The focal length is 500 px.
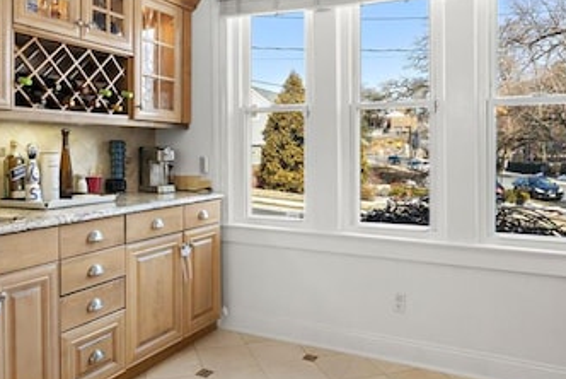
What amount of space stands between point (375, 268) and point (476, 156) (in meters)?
0.91

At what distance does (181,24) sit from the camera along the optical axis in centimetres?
343

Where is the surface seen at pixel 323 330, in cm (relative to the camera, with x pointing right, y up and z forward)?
(26, -90, 328)

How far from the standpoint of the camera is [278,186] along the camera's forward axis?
11.3 ft

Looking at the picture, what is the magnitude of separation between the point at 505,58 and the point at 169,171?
2.32 m

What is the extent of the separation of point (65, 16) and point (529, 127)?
8.47 feet

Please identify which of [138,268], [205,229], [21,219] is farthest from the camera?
[205,229]

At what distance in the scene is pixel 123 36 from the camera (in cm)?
294

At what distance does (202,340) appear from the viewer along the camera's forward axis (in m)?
3.36

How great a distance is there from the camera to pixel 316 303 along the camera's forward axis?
3.31 metres

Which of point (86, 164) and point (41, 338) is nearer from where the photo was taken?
point (41, 338)

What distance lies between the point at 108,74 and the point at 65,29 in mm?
437

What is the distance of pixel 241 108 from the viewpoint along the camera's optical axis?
11.5 feet

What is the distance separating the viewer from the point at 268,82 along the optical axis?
3.43 metres

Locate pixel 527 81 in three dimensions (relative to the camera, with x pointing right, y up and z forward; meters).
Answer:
(1.35, 0.60, 2.74)

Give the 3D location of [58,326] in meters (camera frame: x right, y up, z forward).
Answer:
(-1.02, -0.62, 2.29)

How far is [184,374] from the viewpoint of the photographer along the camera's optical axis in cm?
287

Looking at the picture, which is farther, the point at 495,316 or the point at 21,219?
the point at 495,316

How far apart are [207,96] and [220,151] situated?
404 mm

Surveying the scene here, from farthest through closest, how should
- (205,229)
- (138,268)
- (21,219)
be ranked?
(205,229) → (138,268) → (21,219)

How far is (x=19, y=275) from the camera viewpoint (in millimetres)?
2095

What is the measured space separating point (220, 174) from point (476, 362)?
198 centimetres

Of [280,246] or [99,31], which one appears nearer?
[99,31]
